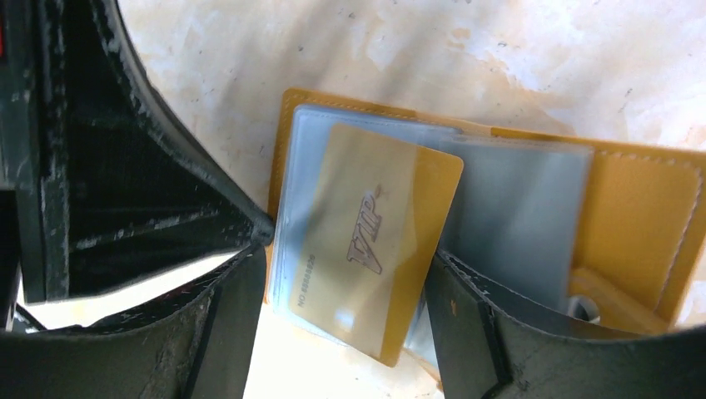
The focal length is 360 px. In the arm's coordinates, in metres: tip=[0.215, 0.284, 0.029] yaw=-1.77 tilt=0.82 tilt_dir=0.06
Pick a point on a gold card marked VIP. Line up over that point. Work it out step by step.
Gold card marked VIP: at (374, 249)
Where the gripper would land: (343, 251)
Gap right in the picture ≈ 0.015 m
Gap up in the picture ≈ 0.004 m
Picture right, in the arm's axes = (cos(yaw), sin(yaw)) = (cos(-1.77), sin(-1.77)) = (-0.198, -0.980)
Picture up, in the arm's axes = (-sin(yaw), cos(yaw)) = (0.980, -0.198)
Move = gap right · picture right + gap up · picture up = 0.015 · (-0.198, -0.980) + 0.004 · (0.980, -0.198) = (0.001, -0.015) m
Goal = tip + move = (0.215, 0.284) + (0.001, -0.015) = (0.216, 0.269) m
Length of the move = √(0.001² + (-0.015)²) = 0.015 m
Lined up before the move (within 0.02 m)? 0.015 < 0.02, so yes
